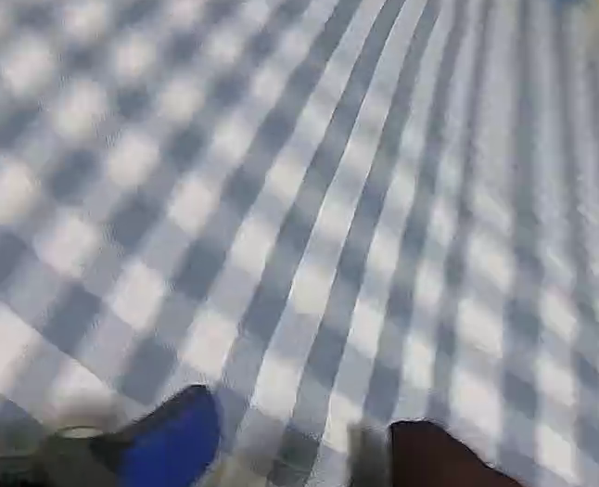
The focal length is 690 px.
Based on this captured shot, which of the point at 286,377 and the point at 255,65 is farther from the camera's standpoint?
the point at 255,65

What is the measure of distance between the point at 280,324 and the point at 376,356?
4.5cm

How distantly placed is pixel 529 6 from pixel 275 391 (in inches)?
25.32

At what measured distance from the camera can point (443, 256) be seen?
1.083 feet

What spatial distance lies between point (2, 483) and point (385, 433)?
0.581 ft

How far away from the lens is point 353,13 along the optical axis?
0.412 metres

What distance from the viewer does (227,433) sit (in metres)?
0.204

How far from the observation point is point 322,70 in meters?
0.353

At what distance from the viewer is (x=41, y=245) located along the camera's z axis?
0.651 ft

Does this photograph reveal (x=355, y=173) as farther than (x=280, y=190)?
Yes

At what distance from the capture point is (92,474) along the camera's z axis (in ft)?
0.286

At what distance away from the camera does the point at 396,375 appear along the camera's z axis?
0.265 m

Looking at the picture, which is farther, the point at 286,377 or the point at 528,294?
the point at 528,294

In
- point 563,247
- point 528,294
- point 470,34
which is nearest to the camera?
point 528,294

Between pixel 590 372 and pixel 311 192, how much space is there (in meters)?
0.198

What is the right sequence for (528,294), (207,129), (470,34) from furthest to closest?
(470,34)
(528,294)
(207,129)

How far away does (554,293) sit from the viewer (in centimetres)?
38.2

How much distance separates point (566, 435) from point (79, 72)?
0.275 meters

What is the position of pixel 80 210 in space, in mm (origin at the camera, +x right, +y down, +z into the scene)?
(-71, -10, 214)

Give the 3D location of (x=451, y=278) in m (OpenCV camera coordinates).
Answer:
(0.072, 0.017, 0.322)

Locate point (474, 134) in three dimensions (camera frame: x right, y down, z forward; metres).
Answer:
(0.112, -0.071, 0.430)

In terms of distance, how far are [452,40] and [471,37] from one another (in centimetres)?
4.6

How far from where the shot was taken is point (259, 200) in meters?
0.270
